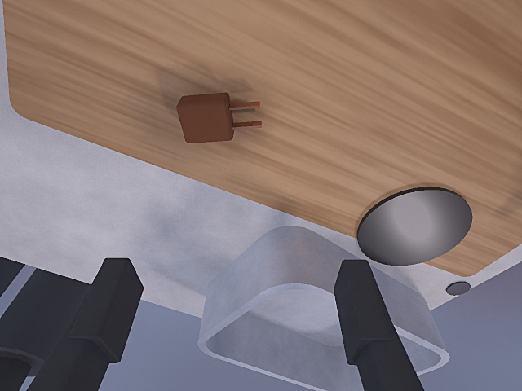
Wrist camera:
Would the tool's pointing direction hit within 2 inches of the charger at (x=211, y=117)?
yes

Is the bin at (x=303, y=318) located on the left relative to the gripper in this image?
no

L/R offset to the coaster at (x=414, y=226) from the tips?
Best guess: 13.4 centimetres to the right.

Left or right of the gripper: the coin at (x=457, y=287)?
That's right.

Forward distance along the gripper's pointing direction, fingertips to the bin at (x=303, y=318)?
It's 8.9 centimetres.

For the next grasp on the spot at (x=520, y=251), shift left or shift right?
The spot at (x=520, y=251)? right.

